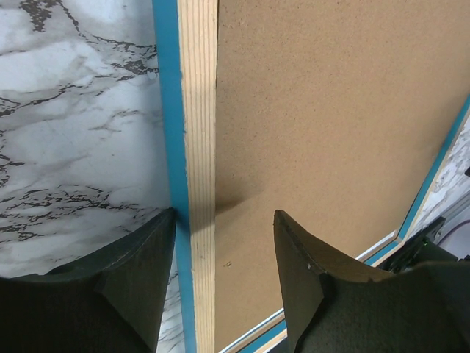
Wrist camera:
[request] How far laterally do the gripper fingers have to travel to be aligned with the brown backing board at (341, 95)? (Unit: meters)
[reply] 0.07 meters to the right
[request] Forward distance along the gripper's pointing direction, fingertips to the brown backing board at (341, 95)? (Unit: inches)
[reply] 3 inches
